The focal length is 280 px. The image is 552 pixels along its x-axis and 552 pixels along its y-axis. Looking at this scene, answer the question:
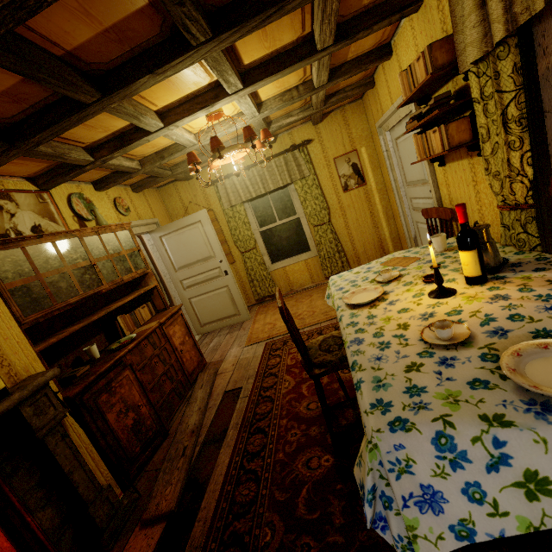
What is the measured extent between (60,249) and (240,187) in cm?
324

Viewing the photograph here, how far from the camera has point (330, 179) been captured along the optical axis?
5062 mm

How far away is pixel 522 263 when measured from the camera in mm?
1637

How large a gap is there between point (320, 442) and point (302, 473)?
0.25 meters

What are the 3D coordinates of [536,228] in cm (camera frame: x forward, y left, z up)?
(169, -159, 29)

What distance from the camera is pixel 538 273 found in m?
1.47

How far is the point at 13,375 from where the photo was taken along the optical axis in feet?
5.91

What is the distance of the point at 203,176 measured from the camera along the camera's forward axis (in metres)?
5.30

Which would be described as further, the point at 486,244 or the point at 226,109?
the point at 226,109

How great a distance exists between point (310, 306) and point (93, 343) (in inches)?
119

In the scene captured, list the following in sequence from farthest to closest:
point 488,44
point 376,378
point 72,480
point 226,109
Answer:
point 226,109, point 72,480, point 488,44, point 376,378

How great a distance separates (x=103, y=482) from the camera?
6.97 feet

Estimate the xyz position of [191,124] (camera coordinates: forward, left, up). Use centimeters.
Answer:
(319, 98, 175)

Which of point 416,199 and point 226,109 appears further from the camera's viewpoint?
point 416,199

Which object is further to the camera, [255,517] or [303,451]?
[303,451]

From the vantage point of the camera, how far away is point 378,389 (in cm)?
110

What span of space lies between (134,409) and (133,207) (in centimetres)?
326

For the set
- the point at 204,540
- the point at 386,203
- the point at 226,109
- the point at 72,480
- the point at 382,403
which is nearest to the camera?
the point at 382,403

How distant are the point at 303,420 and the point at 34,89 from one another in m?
3.03

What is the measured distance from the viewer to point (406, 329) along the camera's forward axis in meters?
1.42

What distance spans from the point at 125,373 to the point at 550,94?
11.6 ft

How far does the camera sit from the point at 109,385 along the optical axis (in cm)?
237

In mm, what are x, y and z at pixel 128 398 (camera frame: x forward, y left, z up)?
(2494, 1329, -1103)
